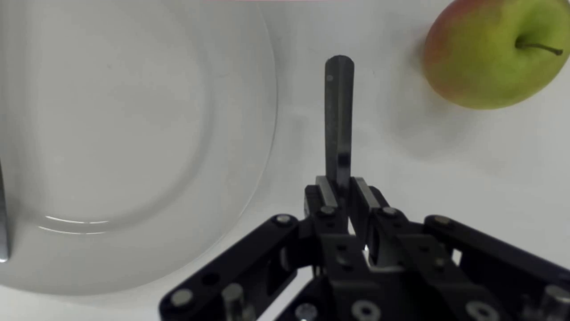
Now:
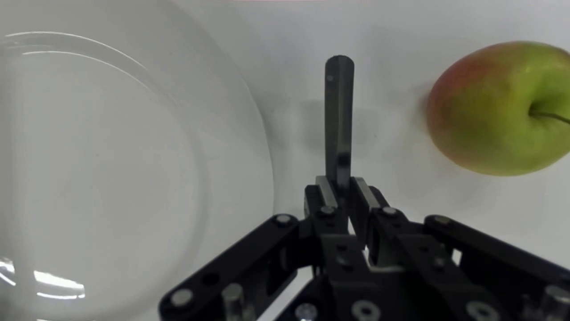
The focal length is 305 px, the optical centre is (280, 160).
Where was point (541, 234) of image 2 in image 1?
[516, 179]
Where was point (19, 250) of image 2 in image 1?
[32, 158]
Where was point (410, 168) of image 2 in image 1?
[403, 107]
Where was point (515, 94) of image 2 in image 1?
[505, 22]
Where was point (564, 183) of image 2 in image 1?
[542, 132]
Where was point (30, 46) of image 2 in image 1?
out of view
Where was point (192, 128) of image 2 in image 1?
[201, 48]
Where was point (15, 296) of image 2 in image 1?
[25, 195]
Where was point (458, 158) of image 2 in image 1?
[448, 90]
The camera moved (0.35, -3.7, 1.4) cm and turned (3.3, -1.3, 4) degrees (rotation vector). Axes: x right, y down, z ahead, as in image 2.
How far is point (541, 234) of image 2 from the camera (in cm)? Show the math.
Match in image 1: (516, 179)
Lens distortion: small
Without the rotation = (516, 179) rotated by (-3.3, 1.3, -4) degrees = (530, 180)
Parallax in y = 180 - 234 = -54 px
Pixels from centre = 180 - 160 = 20 px
Depth = (focal length · move down - pixels from centre · move ahead) / parallax = (305 · (-3.7) - 20 · 1.4) / (-54) = (-1128.5 - 28) / (-54) = -1156.5 / (-54) = 21.4 cm
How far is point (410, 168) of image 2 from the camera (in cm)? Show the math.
Match in image 1: (403, 107)
Lens distortion: small
Without the rotation = (403, 107) rotated by (-3.3, 1.3, -4) degrees = (407, 116)
Parallax in y = 116 - 168 = -52 px
Pixels from centre = 116 - 160 = -44 px
Depth = (focal length · move down - pixels from centre · move ahead) / parallax = (305 · (-3.7) - (-44) · 1.4) / (-52) = (-1128.5 - (-61.6)) / (-52) = -1066.9 / (-52) = 20.5 cm
